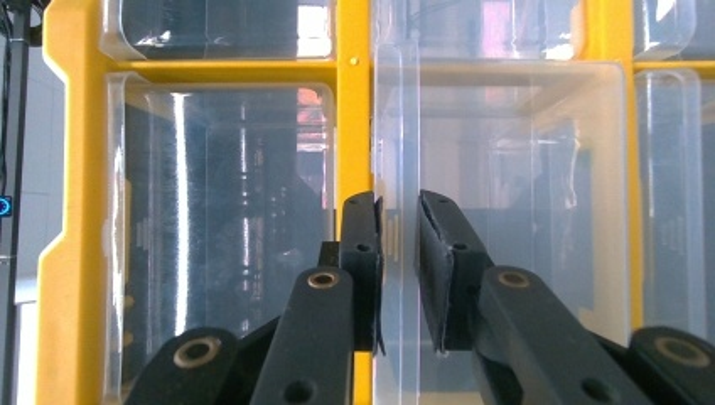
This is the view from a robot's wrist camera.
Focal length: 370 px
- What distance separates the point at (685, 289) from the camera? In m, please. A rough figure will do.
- Maybe 0.12 m.
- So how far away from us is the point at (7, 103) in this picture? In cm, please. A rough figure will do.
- Its depth is about 128 cm.
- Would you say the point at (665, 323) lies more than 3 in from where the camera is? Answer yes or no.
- Yes
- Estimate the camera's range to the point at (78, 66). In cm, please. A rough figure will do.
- The point at (78, 66) sits about 12 cm away.
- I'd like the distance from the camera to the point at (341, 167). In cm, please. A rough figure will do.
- It's 13 cm away.
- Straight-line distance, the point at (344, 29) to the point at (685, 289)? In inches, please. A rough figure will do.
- Roughly 6 in in a straight line.
